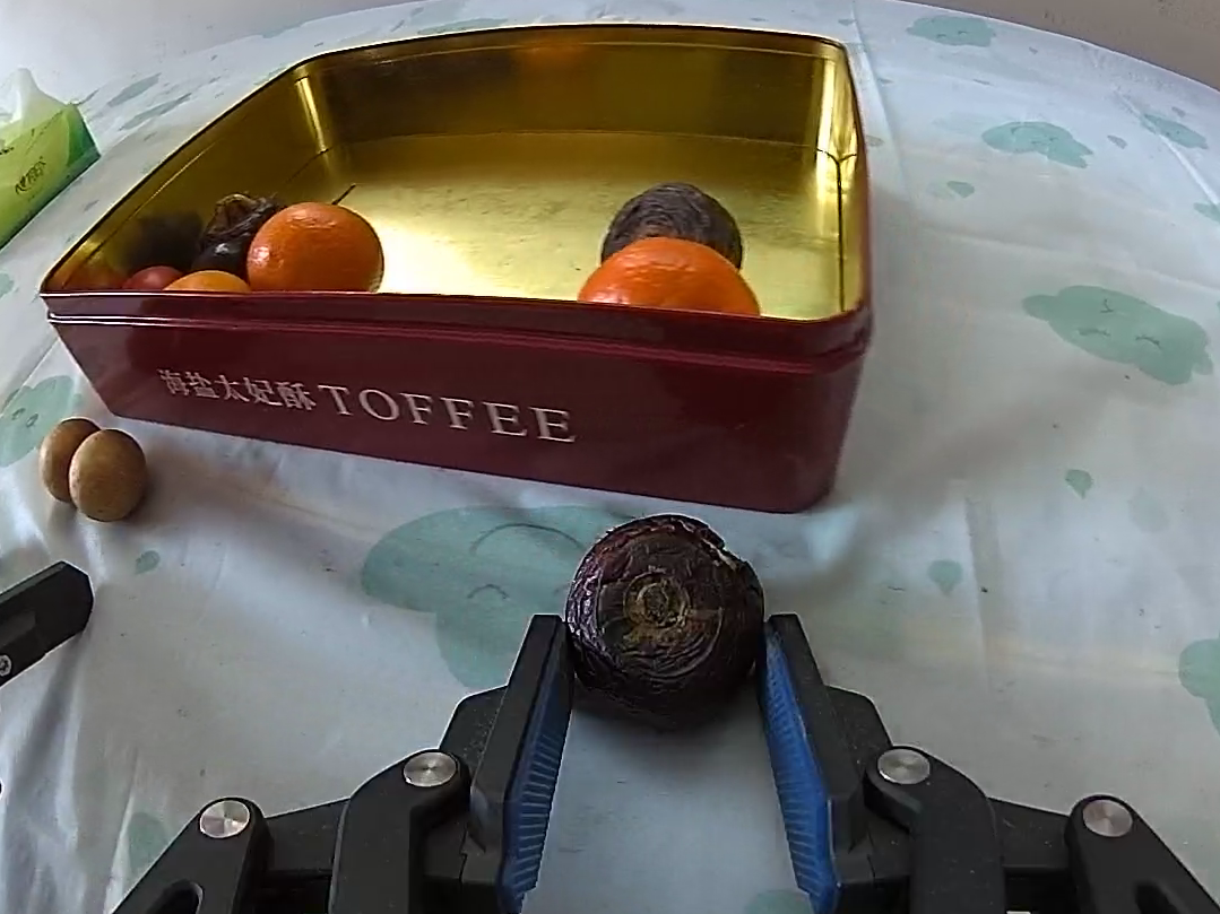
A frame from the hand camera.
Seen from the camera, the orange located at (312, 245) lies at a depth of 6.6 in.
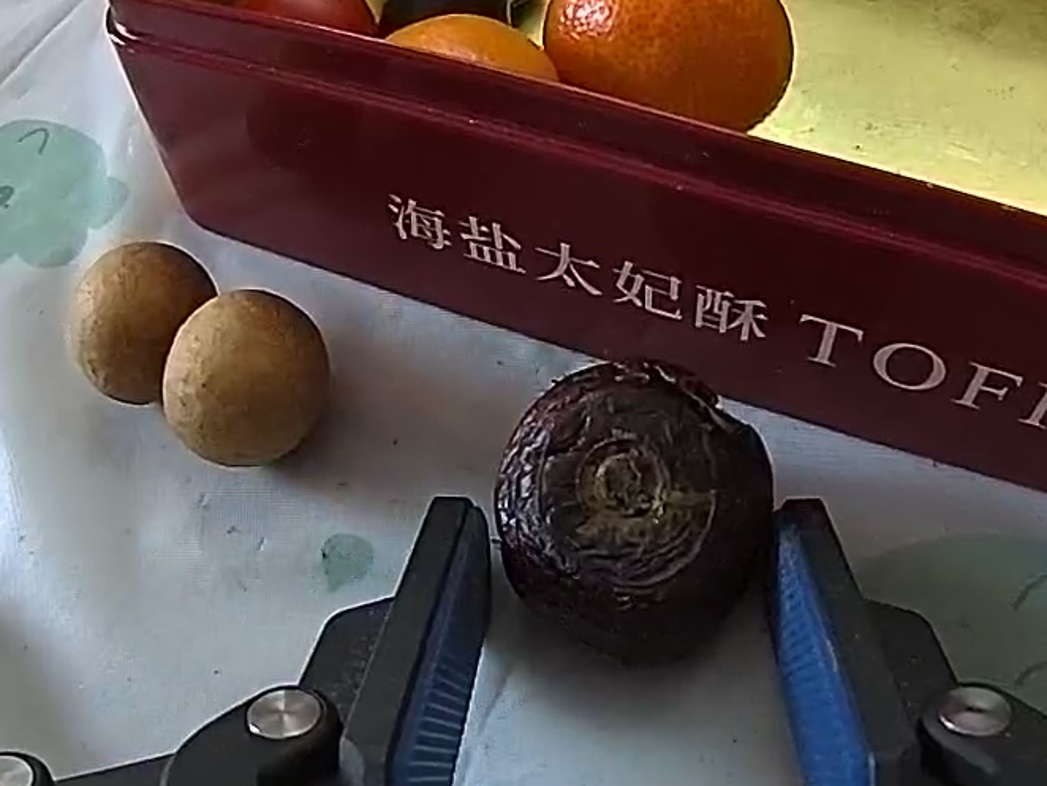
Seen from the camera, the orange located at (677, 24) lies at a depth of 5.8 in.
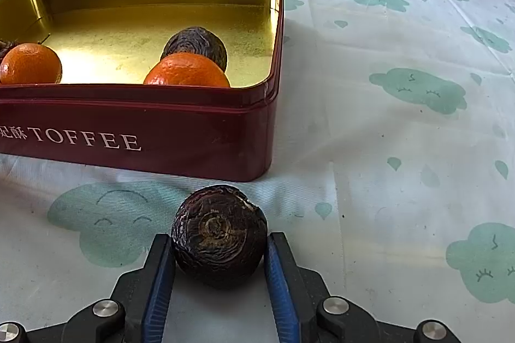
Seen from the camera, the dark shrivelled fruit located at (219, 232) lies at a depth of 4.4 in.
